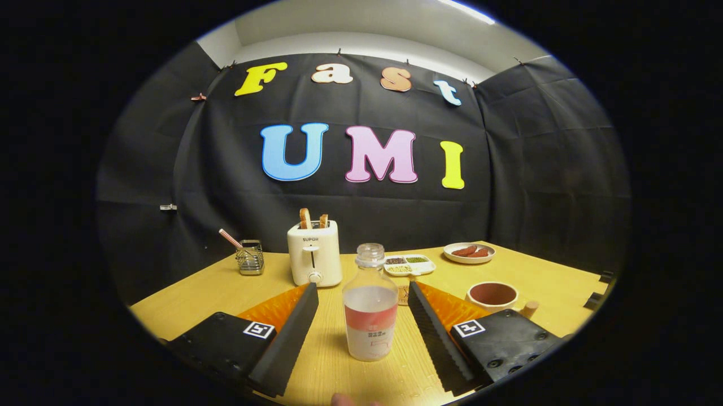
upright bottle position in the image:
(370, 307)
the spot at (361, 212) to the spot at (506, 239) straight line:
0.96 m.
deeper of the white toaster and the spot at (343, 194):
The spot at (343, 194).
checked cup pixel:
No checked cup in this image.
brown-lined cup position in the image:
(492, 294)
